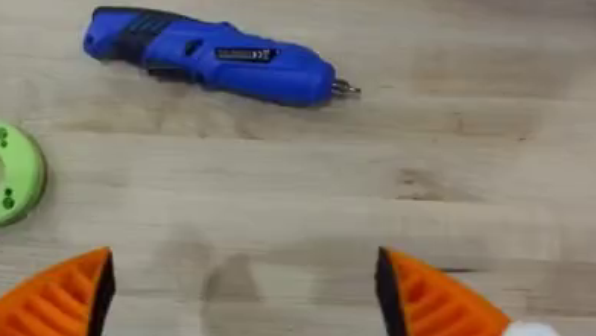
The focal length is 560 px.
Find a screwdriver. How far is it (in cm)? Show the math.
Position in the image: (195, 50)
Edges: (89, 28), (349, 83)
Apparent size = √((349 - 89)² + (83 - 28)²) = 266 px
Physical size ≈ 21.9 cm
Depth = focal length × physical size / apparent size = 560 × 21.9 / 266 = 46.1 cm
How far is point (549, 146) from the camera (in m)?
0.475
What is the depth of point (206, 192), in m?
0.472
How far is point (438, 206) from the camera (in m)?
0.471
